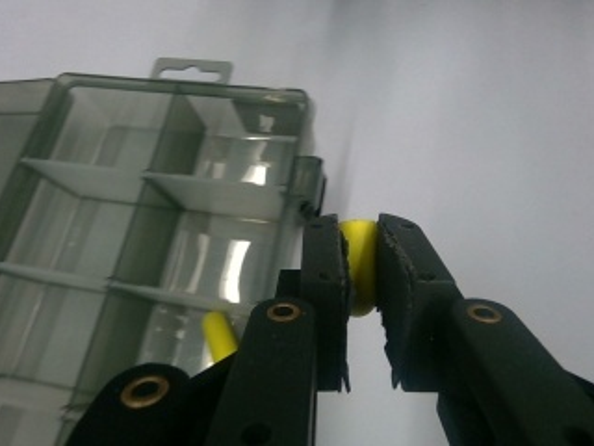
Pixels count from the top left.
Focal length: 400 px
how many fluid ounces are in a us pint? there are 16 us fluid ounces in a us pint.
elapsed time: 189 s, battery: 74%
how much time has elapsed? 189 seconds have elapsed.
Can you tell how far the point at (325, 91) is from the camera? 8.9 inches.
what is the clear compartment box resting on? a plain white surface
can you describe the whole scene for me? a black two-fingered gripper reaches in from the bottom with a yellow piece pinched between its fingers. to the left is a see-through plastic box split into compartments, with another yellow piece showing near the gripper. the rest of the view is a plain pale surface.
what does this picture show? a black gripper is holding a small yellow object beside a clear plastic organizer box on a white surface.
